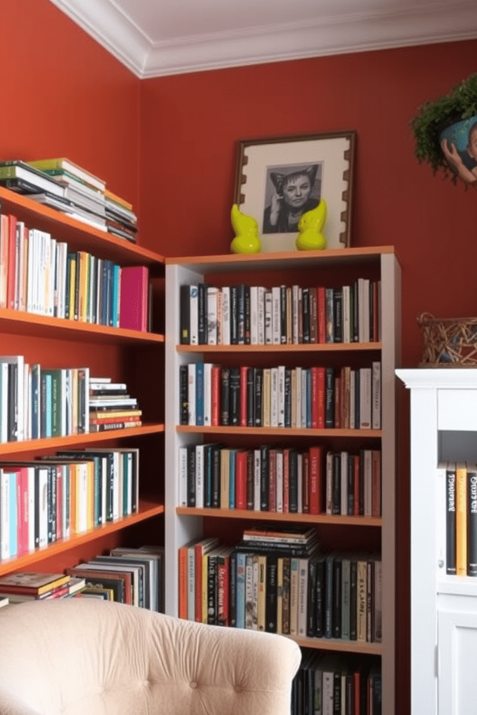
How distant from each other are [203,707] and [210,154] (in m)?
2.09

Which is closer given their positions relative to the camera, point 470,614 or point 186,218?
point 470,614

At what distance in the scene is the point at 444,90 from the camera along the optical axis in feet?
9.24

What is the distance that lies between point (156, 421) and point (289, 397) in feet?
2.31

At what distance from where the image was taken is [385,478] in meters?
2.51

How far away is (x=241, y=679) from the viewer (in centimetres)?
196

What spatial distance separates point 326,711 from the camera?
2.63 metres

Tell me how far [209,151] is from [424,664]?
2.08 m

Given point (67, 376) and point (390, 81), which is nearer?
point (67, 376)

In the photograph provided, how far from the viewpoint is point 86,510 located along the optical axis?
2.34 metres

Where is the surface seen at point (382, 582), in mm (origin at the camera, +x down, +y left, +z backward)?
(759, -483, -2533)

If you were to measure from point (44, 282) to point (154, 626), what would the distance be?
994mm

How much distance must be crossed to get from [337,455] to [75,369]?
958 mm

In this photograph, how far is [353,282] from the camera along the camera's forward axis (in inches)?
111

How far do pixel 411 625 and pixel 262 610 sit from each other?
0.55m

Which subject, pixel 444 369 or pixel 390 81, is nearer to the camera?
pixel 444 369

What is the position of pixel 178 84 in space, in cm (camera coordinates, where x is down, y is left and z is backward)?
(-114, 25, -316)

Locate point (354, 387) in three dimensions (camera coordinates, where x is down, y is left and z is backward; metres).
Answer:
(0.10, -0.40, -2.60)

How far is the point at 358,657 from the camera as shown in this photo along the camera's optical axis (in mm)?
2734

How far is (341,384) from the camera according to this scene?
2.62m

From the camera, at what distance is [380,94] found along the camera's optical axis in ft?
9.48
